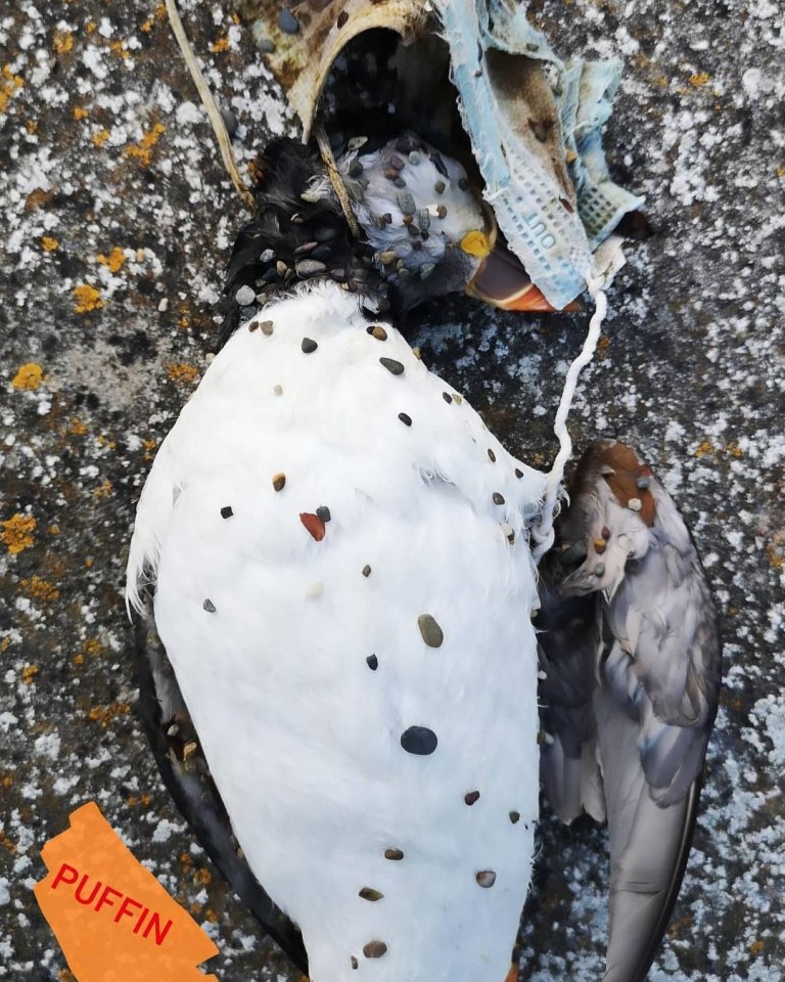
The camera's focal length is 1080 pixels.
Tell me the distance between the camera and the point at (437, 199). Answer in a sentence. The estimated depth of the point at (437, 199) from the camera is 29.3 centimeters.
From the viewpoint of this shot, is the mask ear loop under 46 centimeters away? Yes.
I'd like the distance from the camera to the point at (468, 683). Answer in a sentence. The image puts the point at (468, 683) at a depth of 26.6 centimeters.
